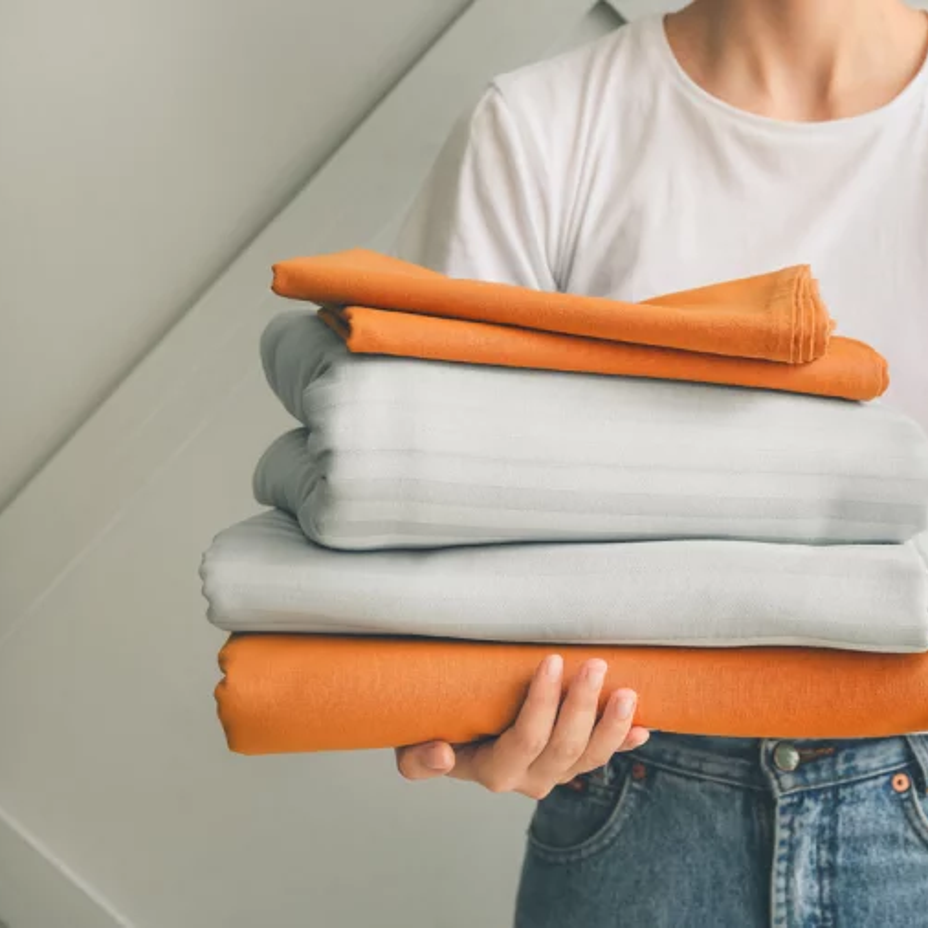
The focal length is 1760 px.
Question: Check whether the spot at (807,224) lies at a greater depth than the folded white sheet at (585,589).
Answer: Yes

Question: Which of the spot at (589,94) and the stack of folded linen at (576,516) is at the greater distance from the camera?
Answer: The spot at (589,94)

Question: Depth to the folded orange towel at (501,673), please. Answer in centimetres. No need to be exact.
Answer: Roughly 87cm

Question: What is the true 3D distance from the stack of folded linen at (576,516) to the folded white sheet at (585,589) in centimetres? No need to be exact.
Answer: Roughly 4cm

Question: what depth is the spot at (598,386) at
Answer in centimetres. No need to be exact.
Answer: Roughly 88cm

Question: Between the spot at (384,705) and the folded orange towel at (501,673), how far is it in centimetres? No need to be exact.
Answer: Roughly 6cm

